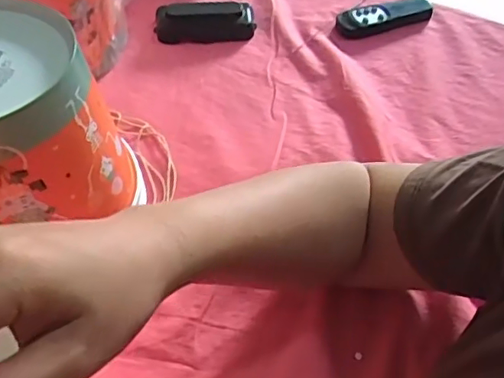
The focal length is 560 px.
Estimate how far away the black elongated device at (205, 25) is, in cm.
61.2
